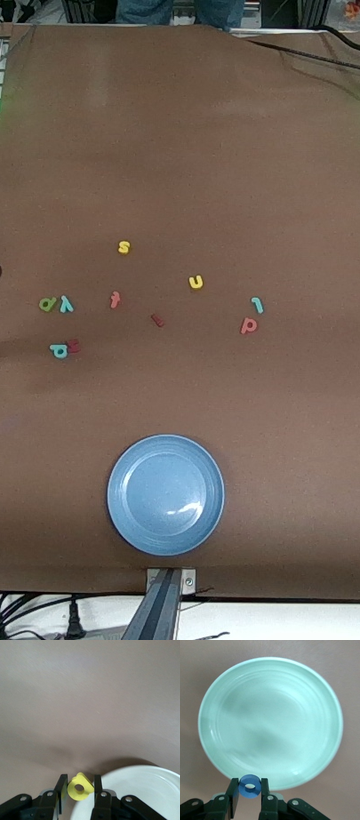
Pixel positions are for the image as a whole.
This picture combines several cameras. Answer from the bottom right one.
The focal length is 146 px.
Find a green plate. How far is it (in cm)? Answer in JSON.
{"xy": [269, 715], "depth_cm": 21.4}
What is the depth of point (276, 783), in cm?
24.2
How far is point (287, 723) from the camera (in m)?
0.217
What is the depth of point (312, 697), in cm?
19.5
